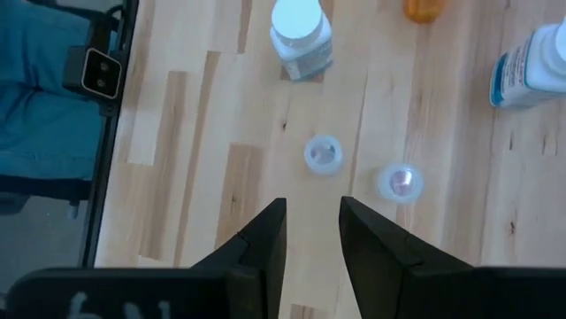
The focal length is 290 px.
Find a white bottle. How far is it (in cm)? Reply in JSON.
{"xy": [302, 31], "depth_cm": 21.8}
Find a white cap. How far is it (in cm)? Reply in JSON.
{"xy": [295, 13], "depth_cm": 21.8}
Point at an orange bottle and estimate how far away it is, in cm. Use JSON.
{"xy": [425, 16], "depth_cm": 27.5}
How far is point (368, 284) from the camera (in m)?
0.08
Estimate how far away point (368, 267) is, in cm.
7.8
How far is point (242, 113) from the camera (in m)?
0.31
